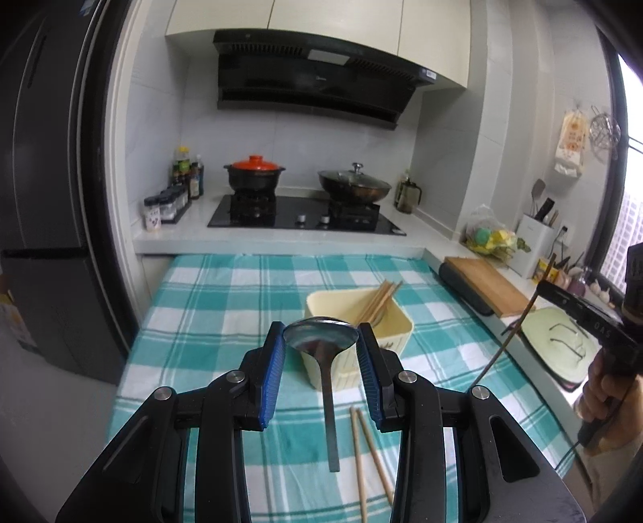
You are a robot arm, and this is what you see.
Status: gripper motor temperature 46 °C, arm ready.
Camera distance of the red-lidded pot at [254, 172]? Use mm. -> From the viewpoint of this photo, the red-lidded pot at [254, 172] is 841 mm away.
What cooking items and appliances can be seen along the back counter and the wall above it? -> Two lidded pots, a black stovetop, a range hood, bottles and jars
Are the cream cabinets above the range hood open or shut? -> The cream cabinets above the range hood are shut.
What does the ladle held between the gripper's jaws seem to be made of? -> It seems to be made of shiny metal, probably stainless steel.
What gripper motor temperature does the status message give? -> The status message gives a gripper motor temperature of 46 °C.
